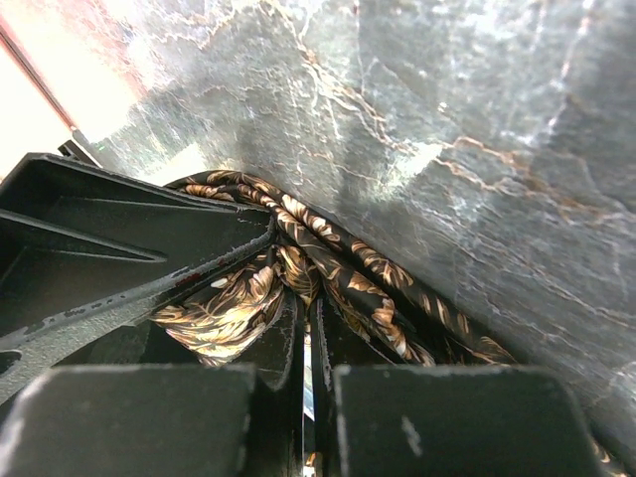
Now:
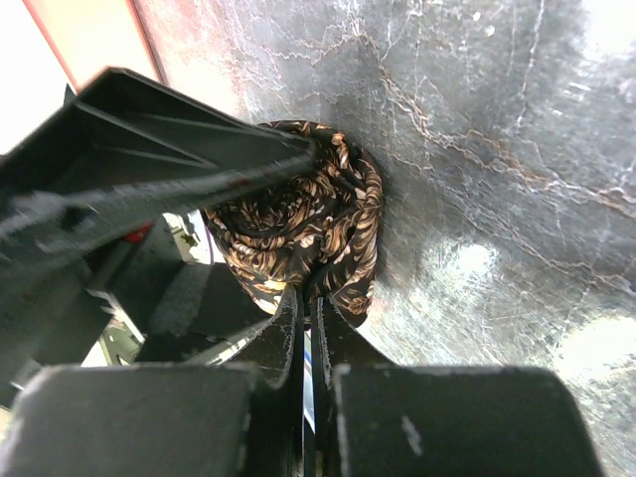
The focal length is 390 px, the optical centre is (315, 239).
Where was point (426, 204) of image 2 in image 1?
[397, 226]
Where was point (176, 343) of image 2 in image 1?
hidden
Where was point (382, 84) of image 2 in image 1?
[307, 73]
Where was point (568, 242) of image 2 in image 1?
[632, 291]
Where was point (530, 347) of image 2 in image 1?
hidden
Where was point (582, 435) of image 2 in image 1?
on the gripper
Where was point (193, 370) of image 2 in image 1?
on the gripper
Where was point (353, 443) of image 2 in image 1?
on the gripper
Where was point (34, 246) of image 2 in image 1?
out of view
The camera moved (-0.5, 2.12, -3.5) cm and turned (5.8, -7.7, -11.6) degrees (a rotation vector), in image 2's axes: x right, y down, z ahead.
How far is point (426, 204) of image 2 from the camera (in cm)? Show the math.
In image 1: (397, 226)
Lens distortion: small
With the camera's turn undone = (397, 226) rotated by (-5.8, 7.7, 11.6) degrees = (451, 289)
Shift in y = 289 - 204 = 85 px
Pixels from centre = 289 - 239 = 50 px
Depth = (focal length * move down - pixels from centre * move ahead) / shift = (390 * 2.12 - 50 * (-3.5)) / 85 = (826.8 - (-175)) / 85 = 1001.8 / 85 = 11.8 cm
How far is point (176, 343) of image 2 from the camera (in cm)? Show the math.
In image 1: hidden, so can't triangulate
Depth ≈ 19.2 cm
